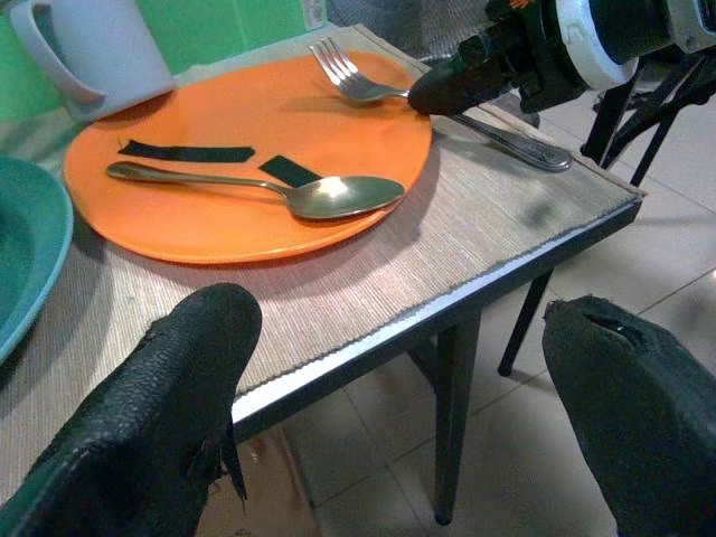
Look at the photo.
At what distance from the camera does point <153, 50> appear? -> It's roughly 317 millimetres from the lens.
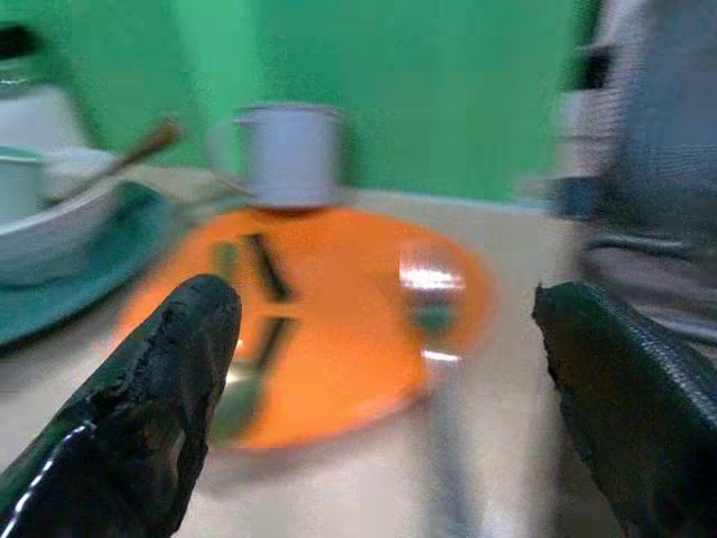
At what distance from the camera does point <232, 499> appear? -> It's roughly 194 millimetres from the lens.
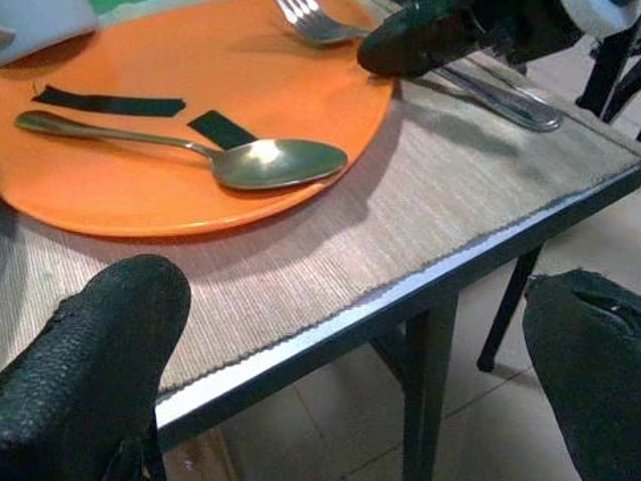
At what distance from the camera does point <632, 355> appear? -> It's roughly 70 millimetres from the lens.
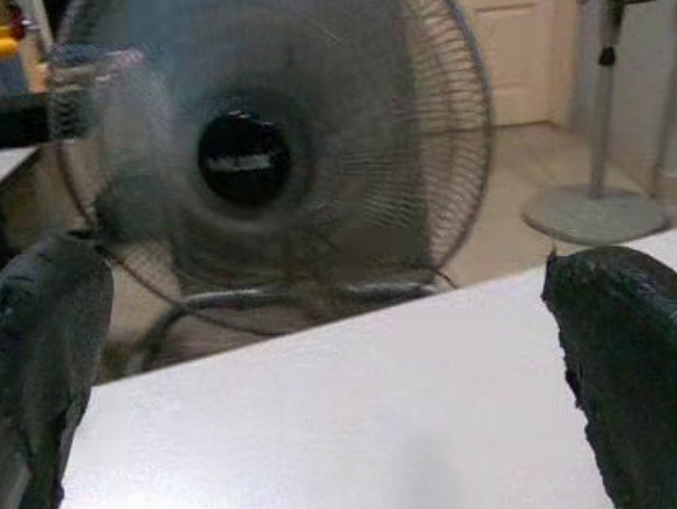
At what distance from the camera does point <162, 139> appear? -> It's roughly 621 millimetres from the lens.
